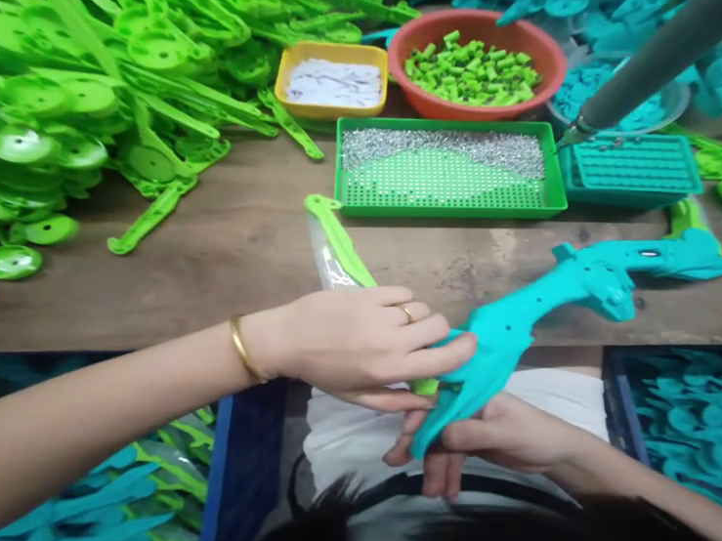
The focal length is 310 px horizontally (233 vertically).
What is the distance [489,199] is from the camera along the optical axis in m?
0.343

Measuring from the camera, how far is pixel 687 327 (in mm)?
292

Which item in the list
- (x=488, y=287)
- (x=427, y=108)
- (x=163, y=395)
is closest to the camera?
(x=163, y=395)

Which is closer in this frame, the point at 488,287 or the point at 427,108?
the point at 488,287

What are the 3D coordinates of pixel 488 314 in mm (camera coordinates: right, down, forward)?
(95, 43, 219)

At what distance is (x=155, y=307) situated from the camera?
335 millimetres

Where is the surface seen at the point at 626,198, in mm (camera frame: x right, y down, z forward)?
(280, -101, 300)

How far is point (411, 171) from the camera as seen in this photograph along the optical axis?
14.05 inches

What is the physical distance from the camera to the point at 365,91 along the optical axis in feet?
1.211

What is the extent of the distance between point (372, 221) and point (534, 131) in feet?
0.793

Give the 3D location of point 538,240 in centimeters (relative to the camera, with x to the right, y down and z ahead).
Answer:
(20.2, -4.6, 33.1)

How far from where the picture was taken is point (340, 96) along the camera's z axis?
1.206 ft

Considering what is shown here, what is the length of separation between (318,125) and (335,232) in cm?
24.9

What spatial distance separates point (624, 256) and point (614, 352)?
0.978 feet

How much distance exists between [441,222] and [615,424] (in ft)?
1.623

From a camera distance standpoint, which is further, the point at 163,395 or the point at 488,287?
the point at 488,287

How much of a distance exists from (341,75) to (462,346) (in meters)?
0.423

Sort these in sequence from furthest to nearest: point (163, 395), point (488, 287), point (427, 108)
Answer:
point (427, 108)
point (488, 287)
point (163, 395)

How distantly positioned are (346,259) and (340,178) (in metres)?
0.189

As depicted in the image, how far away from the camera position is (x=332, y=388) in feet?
0.601

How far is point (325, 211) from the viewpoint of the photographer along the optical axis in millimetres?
231

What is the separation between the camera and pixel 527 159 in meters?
0.345
